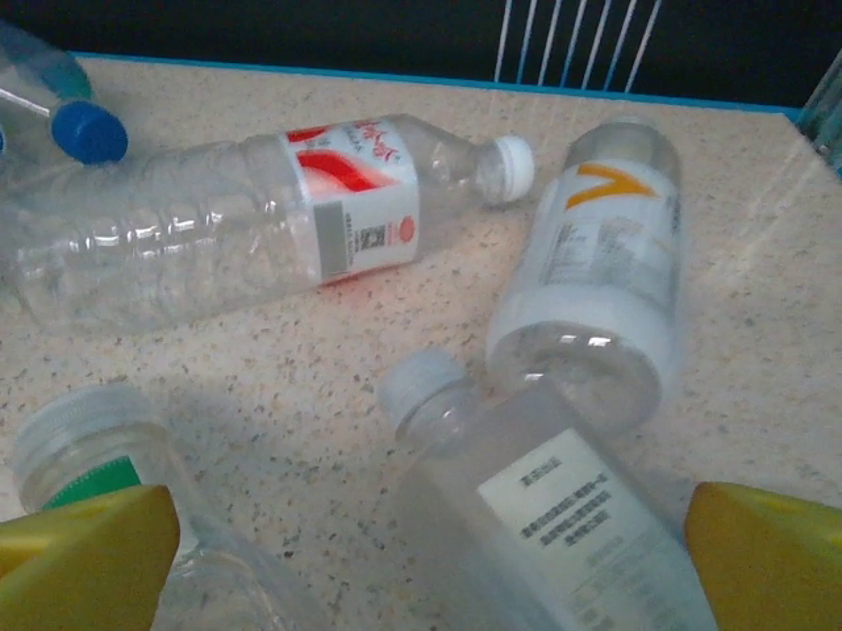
[request] Which way must the red-labelled bottle seen at 355,197 move, left or right in the image, to line up with the gripper?
[reply] right
[request] Alignment check: must the white-labelled bottle seen at 595,250 move left or right in the picture to be in line with the fixed gripper?
[reply] left
[request] Would going 300 millimetres forward leave the gripper's fingertips short of the red-labelled bottle seen at 355,197?
[reply] no
